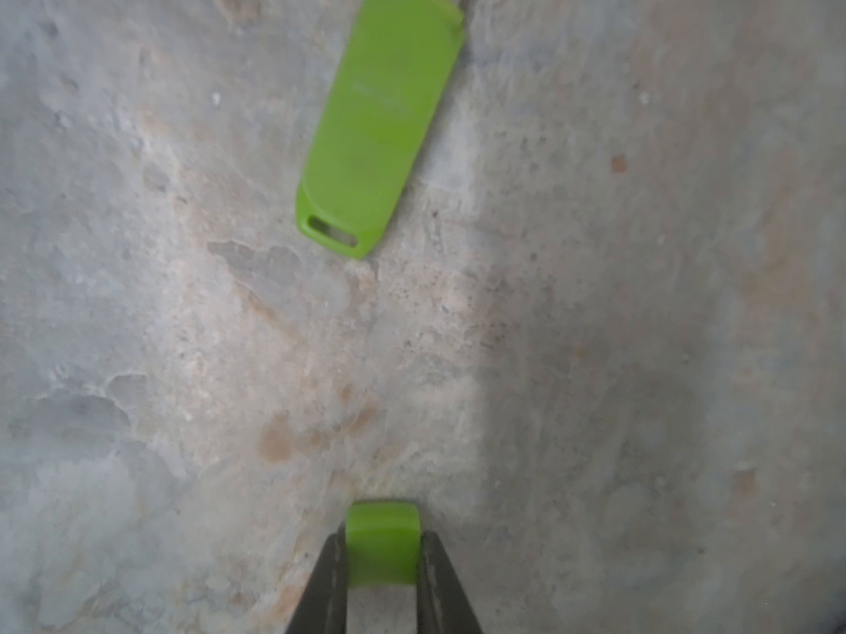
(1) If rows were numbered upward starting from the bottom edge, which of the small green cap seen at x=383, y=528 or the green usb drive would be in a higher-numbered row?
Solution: The green usb drive.
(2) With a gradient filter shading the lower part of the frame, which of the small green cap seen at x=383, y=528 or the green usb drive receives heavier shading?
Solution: The small green cap.
